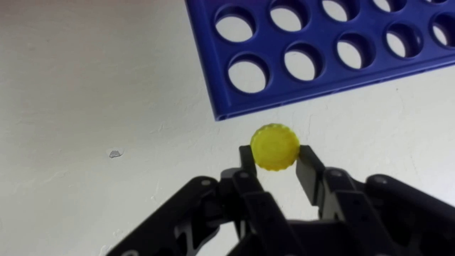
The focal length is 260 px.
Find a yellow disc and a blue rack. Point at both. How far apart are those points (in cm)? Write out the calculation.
Yellow disc: pixel (275, 145), depth ~ 16.0 cm
Blue rack: pixel (410, 21), depth ~ 16.8 cm
Offset across the image ~ 11.8 cm
Depth offset = 16.8 - 16.0 = 0.8 cm
Straight-line distance = sqrt(offset across the image**2 + depth offset**2) = sqrt(11.8**2 + 0.8**2) = 11.8 cm
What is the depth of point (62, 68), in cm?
32.6
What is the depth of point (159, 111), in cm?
34.9
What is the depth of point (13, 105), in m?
0.307
